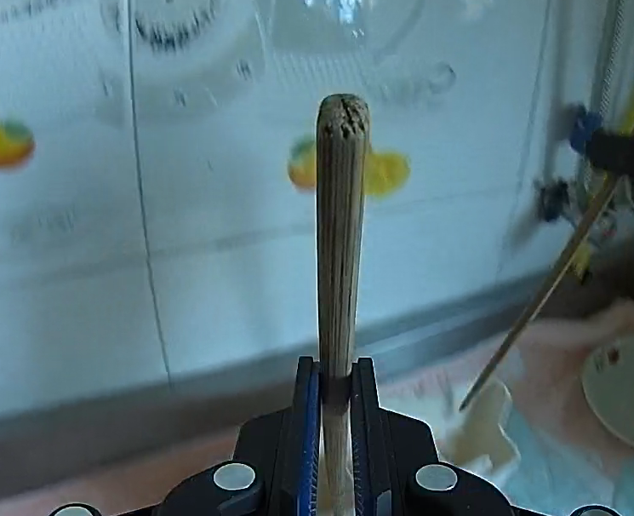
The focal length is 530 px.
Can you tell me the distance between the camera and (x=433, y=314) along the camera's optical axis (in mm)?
476

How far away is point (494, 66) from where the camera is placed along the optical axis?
0.380m

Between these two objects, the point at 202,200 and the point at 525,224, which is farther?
the point at 525,224

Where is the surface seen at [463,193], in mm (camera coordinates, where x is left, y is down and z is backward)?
(-124, -54, -432)

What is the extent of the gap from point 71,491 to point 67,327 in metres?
0.138

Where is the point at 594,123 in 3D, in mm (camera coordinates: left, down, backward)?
(-250, -120, -416)

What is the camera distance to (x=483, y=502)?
0.069 metres

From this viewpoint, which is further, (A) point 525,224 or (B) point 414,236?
(A) point 525,224

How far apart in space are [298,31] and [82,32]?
5.11 inches

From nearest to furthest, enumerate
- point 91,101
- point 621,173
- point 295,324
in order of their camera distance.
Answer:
point 621,173 → point 91,101 → point 295,324

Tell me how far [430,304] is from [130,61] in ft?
1.107

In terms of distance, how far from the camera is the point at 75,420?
34.5 cm

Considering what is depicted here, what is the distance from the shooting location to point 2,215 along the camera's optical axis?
0.895ft

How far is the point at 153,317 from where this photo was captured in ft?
1.166

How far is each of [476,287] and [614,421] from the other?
0.217 m

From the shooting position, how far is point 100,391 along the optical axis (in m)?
0.365

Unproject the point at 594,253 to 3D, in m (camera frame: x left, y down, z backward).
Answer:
(-0.333, -0.004, -0.569)

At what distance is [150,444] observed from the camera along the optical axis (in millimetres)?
375

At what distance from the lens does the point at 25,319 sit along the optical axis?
310mm

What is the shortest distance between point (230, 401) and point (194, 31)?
26.7 cm

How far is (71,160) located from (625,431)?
55.4 cm

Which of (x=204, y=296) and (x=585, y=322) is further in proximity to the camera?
(x=585, y=322)

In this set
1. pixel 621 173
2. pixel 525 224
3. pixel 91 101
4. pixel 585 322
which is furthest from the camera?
pixel 585 322
